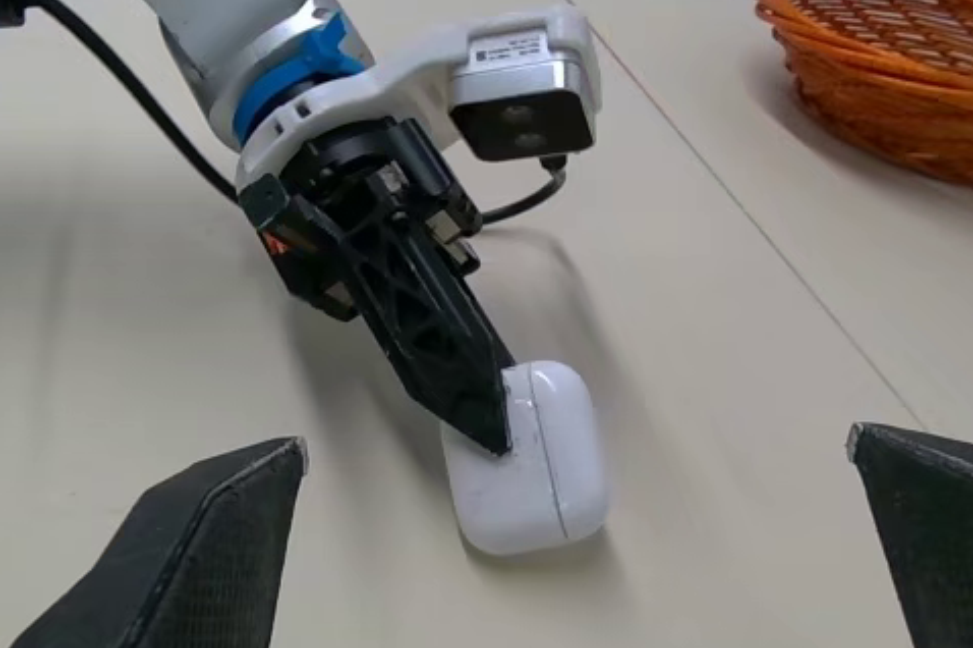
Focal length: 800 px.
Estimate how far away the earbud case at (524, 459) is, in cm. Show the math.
Physical size ≈ 5.1 cm
Opposite edges: (506, 370), (542, 548)
Size in the image = sqrt((542 - 506)^2 + (548 - 370)^2) = 182 px
Depth = focal length * physical size / size in the image = 800 * 5.1 / 182 = 22.4 cm
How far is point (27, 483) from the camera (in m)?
0.23
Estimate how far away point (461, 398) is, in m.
0.22
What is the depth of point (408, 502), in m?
0.24
